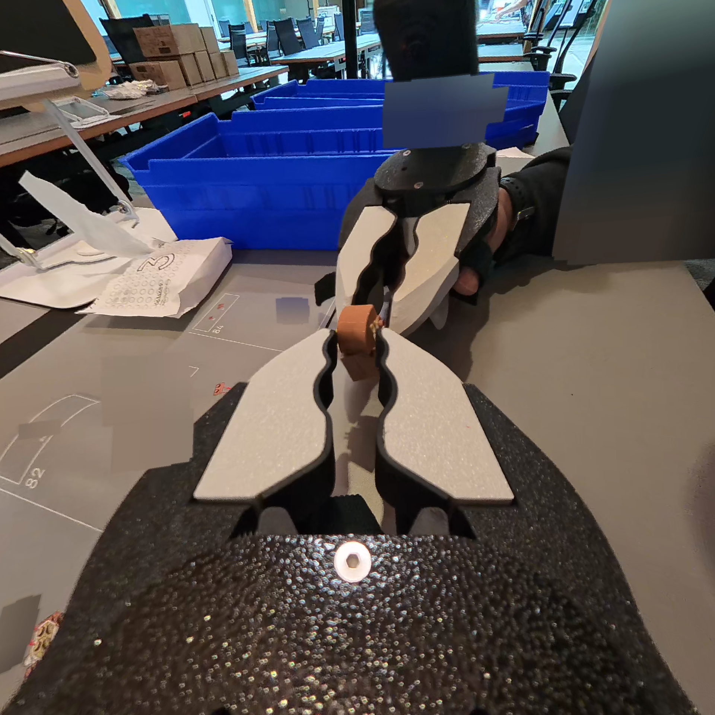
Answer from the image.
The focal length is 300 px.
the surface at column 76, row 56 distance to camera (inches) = 14
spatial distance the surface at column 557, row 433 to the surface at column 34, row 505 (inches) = 12
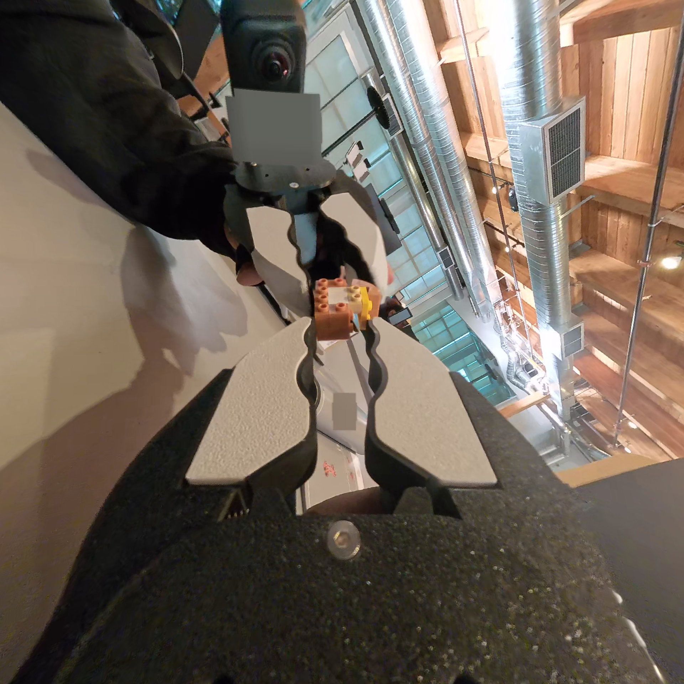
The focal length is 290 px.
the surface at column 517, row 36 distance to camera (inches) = 77
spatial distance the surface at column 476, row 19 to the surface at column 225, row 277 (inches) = 184
